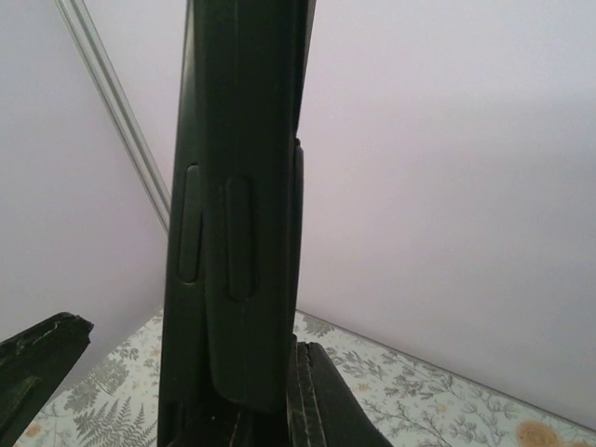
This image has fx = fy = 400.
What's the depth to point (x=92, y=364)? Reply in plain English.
Along the camera's viewing axis, point (x=92, y=364) is 68.5 centimetres out.
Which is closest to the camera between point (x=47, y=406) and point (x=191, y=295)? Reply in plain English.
Between point (x=191, y=295) and point (x=47, y=406), the nearer to the camera turns out to be point (x=191, y=295).
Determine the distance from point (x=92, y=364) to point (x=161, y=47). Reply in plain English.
Straight-line distance, point (x=92, y=364) to point (x=161, y=47): 54.7 centimetres.
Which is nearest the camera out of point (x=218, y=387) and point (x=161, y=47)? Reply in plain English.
Of point (x=218, y=387) and point (x=161, y=47), the shallower in depth is point (x=218, y=387).
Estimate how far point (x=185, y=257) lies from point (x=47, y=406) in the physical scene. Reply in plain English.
The Euclidean distance from point (x=47, y=406) to point (x=185, y=257) measures 72.8 centimetres.
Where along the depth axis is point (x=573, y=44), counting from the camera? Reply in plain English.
Along the camera's viewing axis, point (x=573, y=44) is 27.0 centimetres out.
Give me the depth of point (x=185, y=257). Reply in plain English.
Along the camera's viewing axis, point (x=185, y=257) is 5.9 centimetres out.
